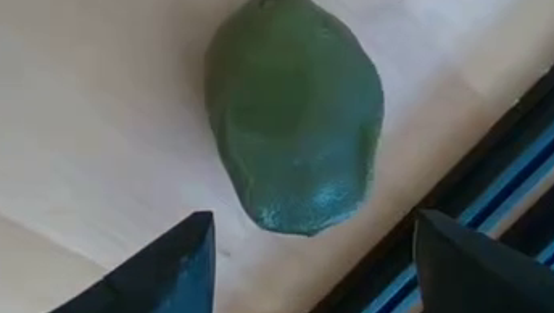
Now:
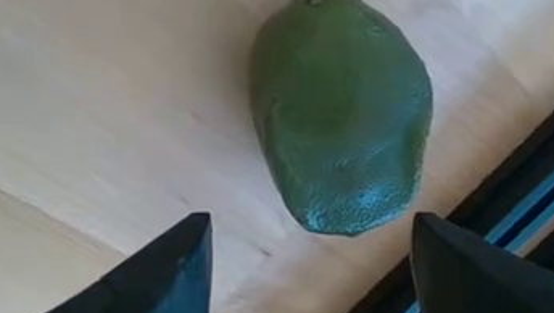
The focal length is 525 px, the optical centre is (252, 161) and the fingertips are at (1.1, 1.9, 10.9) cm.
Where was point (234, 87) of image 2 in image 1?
[190, 90]
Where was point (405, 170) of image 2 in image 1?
[357, 170]
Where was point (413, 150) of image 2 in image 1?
[365, 151]
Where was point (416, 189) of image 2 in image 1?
[369, 188]
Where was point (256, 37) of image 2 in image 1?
[212, 40]
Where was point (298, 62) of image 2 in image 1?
[252, 64]
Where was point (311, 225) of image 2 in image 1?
[267, 224]
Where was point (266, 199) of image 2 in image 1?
[224, 199]
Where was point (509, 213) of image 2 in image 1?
[463, 212]
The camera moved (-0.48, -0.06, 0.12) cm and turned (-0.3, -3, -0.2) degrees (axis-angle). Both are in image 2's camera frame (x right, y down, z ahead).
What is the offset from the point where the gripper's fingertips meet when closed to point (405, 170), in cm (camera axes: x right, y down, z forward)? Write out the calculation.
In image 1: (357, 170)
Lens distortion: small
Corrected for the turn = (357, 170) rotated by (0.3, 3, 0.2) degrees = (386, 168)
Disparity in x = 386 - 405 = -19 px
Pixels from centre = 386 - 252 = 134 px
Depth = (focal length × move right - pixels from centre × move ahead) / disparity = (525 × (-0.48) - 134 × 0.12) / (-19) = (-252 - 16.08) / (-19) = -268.08 / (-19) = 14.1 cm
Right of the camera = (x - centre x) × depth / focal length = (405 - 252) × 14.1 / 525 = 4.1 cm
Down from the camera = (y - centre y) × depth / focal length = (170 - 161) × 14.1 / 525 = 0.2 cm
Offset = (right, down, depth) - fingertips = (4.1, 0.2, 14.1) - (1.1, 1.9, 10.9) = (3.0, -1.7, 3.2) cm
Would the fingertips close on that exact spot? no
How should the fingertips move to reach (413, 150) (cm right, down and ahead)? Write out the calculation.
In image 1: (365, 151)
Lens distortion: small
Corrected for the turn = (365, 151) rotated by (0.3, 3, 0.2) degrees = (394, 149)
Disparity in x = 394 - 413 = -19 px
Pixels from centre = 394 - 252 = 142 px
Depth = (focal length × move right - pixels from centre × move ahead) / disparity = (525 × (-0.48) - 142 × 0.12) / (-19) = (-252 - 17.04) / (-19) = -269.04 / (-19) = 14.2 cm
Right of the camera = (x - centre x) × depth / focal length = (413 - 252) × 14.2 / 525 = 4.4 cm
Down from the camera = (y - centre y) × depth / focal length = (150 - 161) × 14.2 / 525 = -0.3 cm
Offset = (right, down, depth) - fingertips = (4.4, -0.3, 14.2) - (1.1, 1.9, 10.9) = (3.3, -2.2, 3.3) cm
Would the fingertips close on that exact spot? no
